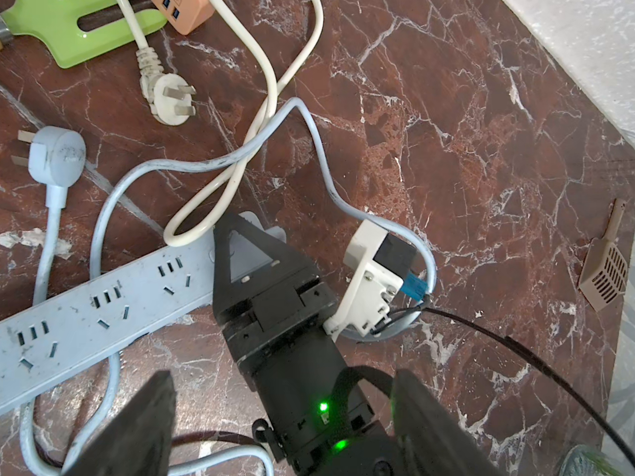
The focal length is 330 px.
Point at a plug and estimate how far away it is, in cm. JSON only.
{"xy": [55, 160], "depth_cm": 20.8}
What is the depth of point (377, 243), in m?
0.240
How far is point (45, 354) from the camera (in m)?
0.190
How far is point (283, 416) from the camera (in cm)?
18.2
